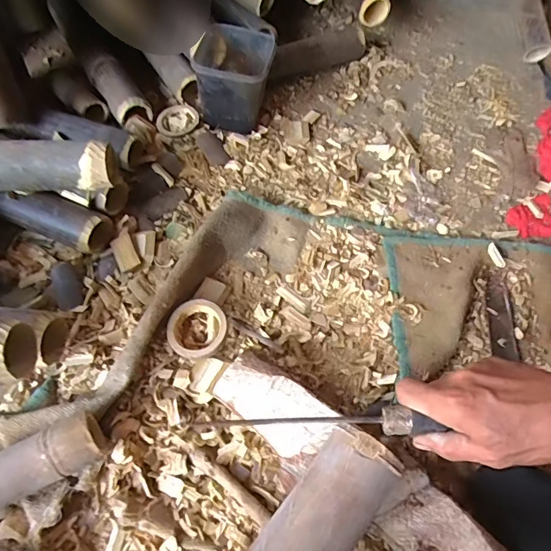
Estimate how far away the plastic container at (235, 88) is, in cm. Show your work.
Endpoints: (241, 26), (213, 127)
Actual size: about 17.1 cm
Size in pixels = sqrt((241 - 213)^2 + (127 - 26)^2) = 105 px
Focal length: about 430 px
Depth = focal length * actual size / size in pixels = 430 * 17.1 / 105 = 70.0 cm
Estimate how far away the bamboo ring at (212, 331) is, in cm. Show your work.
Endpoints: (166, 328), (227, 328)
Actual size: about 7.7 cm
Size in pixels = 227 - 166 = 61 px
Depth = focal length * actual size / size in pixels = 430 * 7.7 / 61 = 54.3 cm
